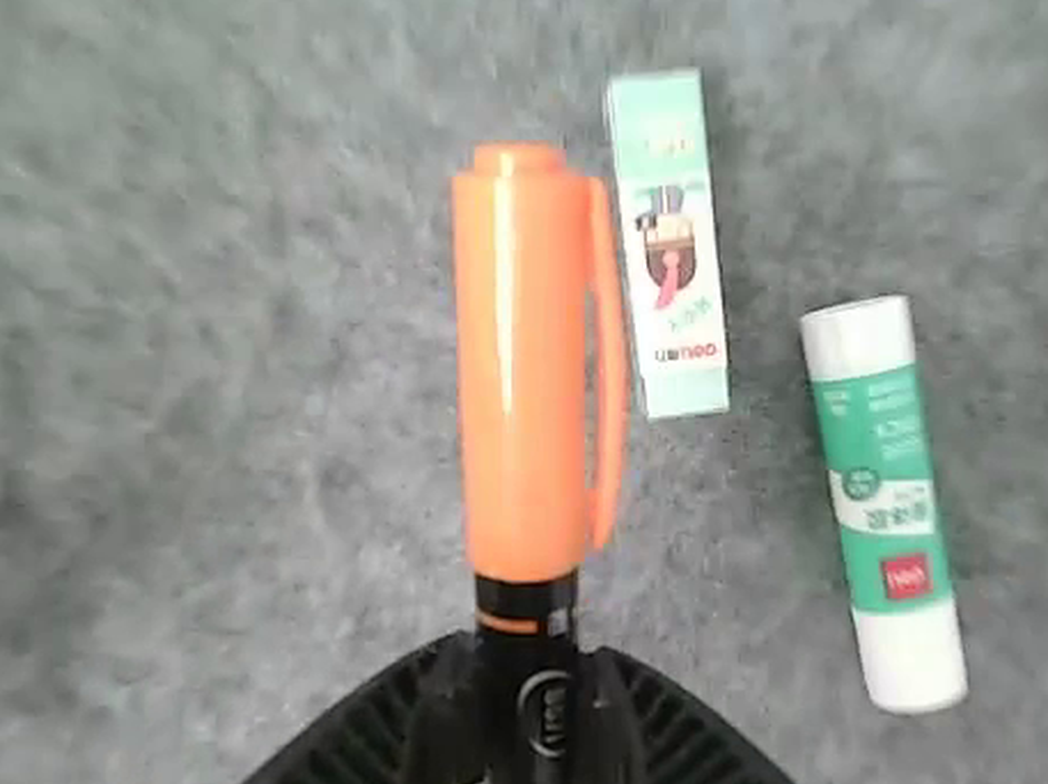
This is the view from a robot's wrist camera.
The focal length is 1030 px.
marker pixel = (533, 393)
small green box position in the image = (668, 244)
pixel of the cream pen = Not in the image.
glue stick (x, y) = (884, 503)
